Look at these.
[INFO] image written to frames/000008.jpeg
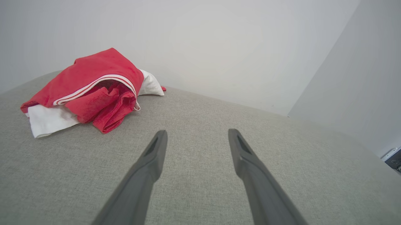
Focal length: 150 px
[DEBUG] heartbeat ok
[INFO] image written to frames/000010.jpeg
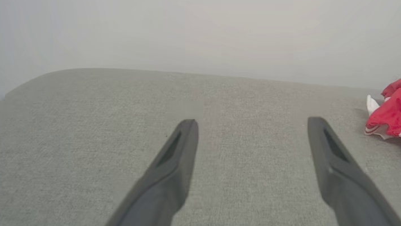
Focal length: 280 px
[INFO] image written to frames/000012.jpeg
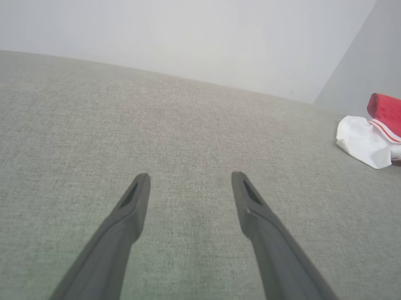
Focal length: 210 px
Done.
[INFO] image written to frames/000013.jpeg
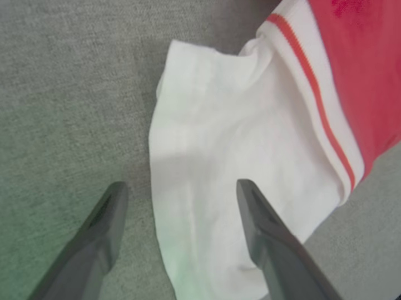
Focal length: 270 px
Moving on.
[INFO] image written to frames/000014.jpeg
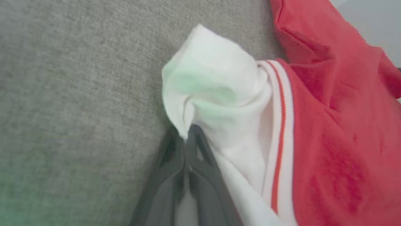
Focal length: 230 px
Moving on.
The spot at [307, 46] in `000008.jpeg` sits 62.0 cm from the camera.
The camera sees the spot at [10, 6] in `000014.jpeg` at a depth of 6.3 cm.
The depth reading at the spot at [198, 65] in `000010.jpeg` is 72.4 cm.
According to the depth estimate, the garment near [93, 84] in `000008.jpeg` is 23.5 cm from the camera.
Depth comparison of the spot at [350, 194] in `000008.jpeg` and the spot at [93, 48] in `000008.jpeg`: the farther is the spot at [93, 48] in `000008.jpeg`.
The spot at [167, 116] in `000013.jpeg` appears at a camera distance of 11.2 cm.
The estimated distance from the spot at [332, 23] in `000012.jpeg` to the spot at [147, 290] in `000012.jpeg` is 74.4 cm.
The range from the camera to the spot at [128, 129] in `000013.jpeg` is 11.4 cm.
